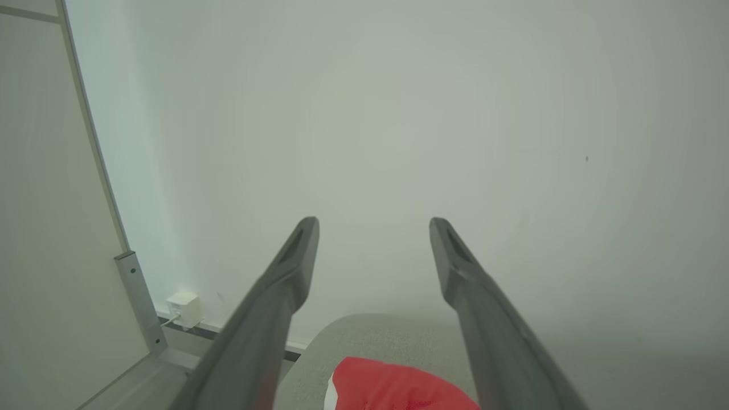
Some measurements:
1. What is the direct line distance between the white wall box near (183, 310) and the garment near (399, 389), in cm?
80.0cm.
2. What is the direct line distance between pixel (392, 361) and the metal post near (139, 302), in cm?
78.1cm.
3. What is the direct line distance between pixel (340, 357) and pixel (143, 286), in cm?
72.1cm.
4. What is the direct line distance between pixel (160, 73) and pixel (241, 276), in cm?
55.4cm.
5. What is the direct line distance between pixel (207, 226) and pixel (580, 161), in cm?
84.6cm.
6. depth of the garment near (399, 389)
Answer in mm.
270mm.
